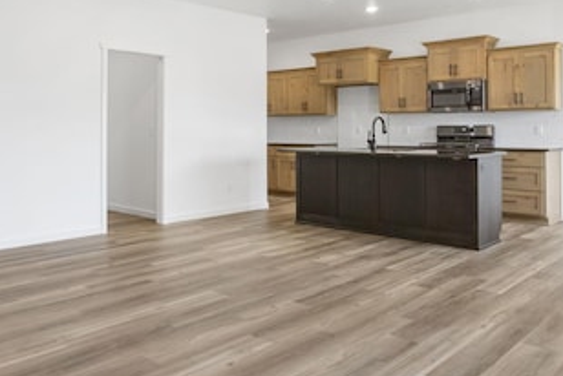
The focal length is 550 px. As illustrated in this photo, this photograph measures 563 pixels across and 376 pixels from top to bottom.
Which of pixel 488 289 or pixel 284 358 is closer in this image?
pixel 284 358

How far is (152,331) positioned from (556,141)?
6317 mm

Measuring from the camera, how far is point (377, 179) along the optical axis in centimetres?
629

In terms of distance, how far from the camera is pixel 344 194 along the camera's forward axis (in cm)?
660

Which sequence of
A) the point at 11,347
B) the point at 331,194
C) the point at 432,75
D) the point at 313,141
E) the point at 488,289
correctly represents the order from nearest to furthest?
the point at 11,347
the point at 488,289
the point at 331,194
the point at 432,75
the point at 313,141

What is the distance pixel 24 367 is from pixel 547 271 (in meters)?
4.11

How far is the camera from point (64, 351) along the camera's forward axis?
2.92 m

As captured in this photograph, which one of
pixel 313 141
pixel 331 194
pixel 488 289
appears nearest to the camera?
pixel 488 289

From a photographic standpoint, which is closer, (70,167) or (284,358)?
(284,358)

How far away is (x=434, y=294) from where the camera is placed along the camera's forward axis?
163 inches

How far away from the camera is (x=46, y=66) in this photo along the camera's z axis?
5.36m

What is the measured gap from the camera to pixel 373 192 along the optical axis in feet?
20.8

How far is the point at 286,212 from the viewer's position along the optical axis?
7960mm

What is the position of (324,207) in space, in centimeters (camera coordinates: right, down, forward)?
(49, 21, 680)

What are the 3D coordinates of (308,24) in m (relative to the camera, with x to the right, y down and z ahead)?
(0.40, -2.61, 8.62)

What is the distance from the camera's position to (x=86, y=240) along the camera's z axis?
5.70 metres

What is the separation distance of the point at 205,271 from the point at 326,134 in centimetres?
578

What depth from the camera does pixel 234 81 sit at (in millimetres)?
7654

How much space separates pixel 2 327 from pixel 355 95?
24.0 feet

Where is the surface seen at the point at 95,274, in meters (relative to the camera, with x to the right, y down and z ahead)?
(-1.51, 0.69, 4.40)

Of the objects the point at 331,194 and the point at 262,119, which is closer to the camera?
the point at 331,194

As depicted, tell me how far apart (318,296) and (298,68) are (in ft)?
21.7

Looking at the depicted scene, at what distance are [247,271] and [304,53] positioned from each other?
6.15 m
